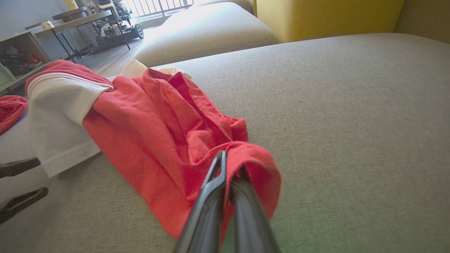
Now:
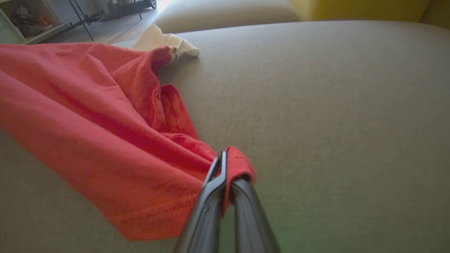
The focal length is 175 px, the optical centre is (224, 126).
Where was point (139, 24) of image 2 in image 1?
[127, 54]
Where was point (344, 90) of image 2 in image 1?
[326, 118]
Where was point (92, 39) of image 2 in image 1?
hidden
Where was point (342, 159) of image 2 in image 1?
[333, 206]
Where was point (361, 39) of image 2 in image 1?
[339, 58]
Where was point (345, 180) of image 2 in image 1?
[338, 235]
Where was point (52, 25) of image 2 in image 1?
[42, 62]
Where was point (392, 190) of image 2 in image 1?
[393, 243]
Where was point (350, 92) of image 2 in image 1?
[333, 120]
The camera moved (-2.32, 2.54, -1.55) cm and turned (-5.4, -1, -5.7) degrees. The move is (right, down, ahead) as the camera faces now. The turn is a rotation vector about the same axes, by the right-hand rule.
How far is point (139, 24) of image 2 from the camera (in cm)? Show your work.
Same point in image 1: (127, 54)
Lens distortion: small
Without the rotation = (127, 54) rotated by (5.4, 1, 5.7) degrees = (135, 25)
Shift in x = 135 - 139 = -4 px, too small to triangulate
Estimated depth ≈ 191.3 cm
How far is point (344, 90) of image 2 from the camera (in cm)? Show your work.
Same point in image 1: (326, 118)
Lens distortion: small
Without the rotation = (326, 118) rotated by (5.4, 1, 5.7) degrees = (332, 112)
Shift in y = 112 - 90 = 22 px
Pixels from centre = 112 - 126 = -14 px
Depth = (focal length × move down - pixels from centre × move ahead) / shift = (175 × 2.54 - (-14) × (-1.55)) / 22 = (444.5 - 21.7) / 22 = 422.8 / 22 = 19.2 cm
